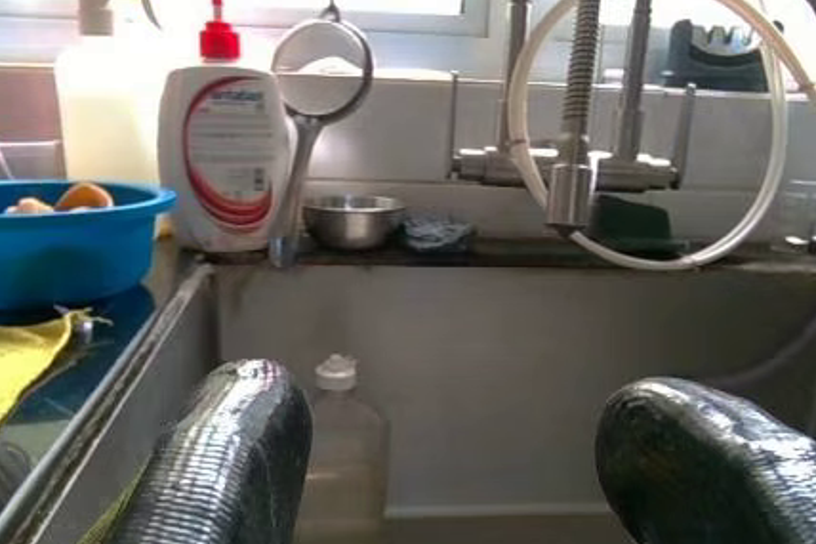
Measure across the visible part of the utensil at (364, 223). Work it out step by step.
Physical span ≈ 7.5 cm
Edges: (306, 223), (401, 223)
Apparent span = 401 - 306 = 95 px
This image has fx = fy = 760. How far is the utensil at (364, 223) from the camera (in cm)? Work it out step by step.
Depth = focal length · physical span / apparent span = 760 · 7.5 / 95 = 60.0 cm
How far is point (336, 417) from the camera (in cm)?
56.6
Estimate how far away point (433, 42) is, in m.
0.692
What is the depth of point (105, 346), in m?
0.370
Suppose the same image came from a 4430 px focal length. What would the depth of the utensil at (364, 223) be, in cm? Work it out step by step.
Depth = focal length · physical span / apparent span = 4430 · 7.5 / 95 = 349.7 cm
